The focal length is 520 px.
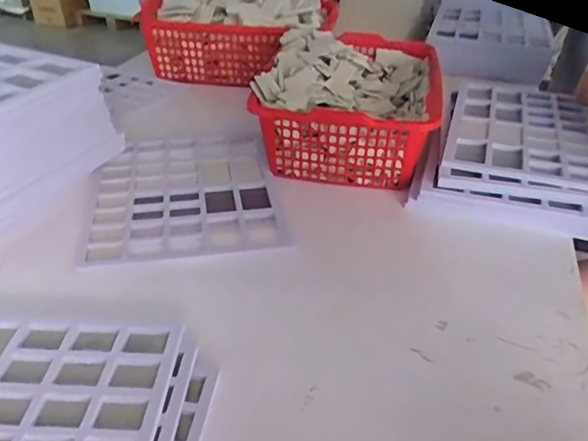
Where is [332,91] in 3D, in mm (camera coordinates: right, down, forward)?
(78, -260, 1054)

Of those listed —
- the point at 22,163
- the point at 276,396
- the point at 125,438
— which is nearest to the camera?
the point at 125,438

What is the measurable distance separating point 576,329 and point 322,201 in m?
0.46

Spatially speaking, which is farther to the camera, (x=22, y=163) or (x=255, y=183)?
(x=255, y=183)

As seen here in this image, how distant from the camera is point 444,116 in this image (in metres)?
1.07

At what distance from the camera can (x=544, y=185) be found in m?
0.85

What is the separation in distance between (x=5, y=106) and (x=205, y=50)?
26.45 inches

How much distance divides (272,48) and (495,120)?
22.33 inches

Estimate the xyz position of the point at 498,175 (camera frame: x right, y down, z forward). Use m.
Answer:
(0.340, -0.075, 0.871)

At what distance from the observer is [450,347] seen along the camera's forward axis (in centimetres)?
69.9

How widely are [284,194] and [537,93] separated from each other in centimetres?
56.9

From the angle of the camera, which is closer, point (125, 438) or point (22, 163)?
point (125, 438)

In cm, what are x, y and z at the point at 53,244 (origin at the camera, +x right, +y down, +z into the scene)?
(-37.9, 3.8, 82.6)

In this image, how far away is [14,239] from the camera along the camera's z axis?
785 millimetres

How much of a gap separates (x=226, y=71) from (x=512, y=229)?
2.745ft

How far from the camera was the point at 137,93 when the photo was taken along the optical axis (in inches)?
53.37

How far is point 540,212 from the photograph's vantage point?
2.824ft

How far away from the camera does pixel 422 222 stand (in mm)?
947

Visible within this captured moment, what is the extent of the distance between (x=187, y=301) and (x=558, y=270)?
591mm

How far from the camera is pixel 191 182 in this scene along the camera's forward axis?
1004mm

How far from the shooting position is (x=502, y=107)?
1.06 m

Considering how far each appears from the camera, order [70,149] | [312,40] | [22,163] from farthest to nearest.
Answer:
[312,40] → [70,149] → [22,163]

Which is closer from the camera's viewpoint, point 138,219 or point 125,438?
point 125,438
